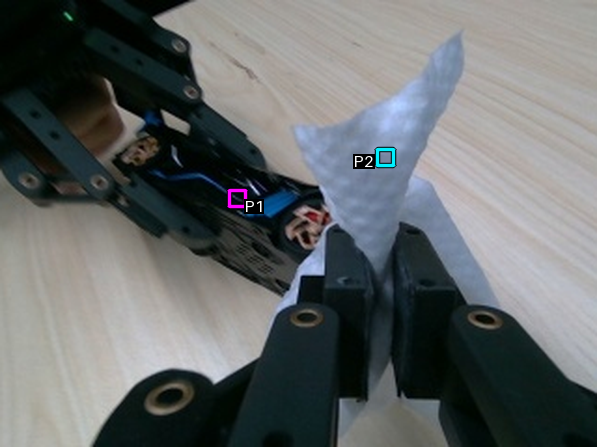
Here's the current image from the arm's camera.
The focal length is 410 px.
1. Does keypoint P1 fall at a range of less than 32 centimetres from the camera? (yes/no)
Yes.
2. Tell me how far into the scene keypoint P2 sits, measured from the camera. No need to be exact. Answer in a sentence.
The depth is 8 centimetres.
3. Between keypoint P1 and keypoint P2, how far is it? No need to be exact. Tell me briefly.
About 9 centimetres apart.
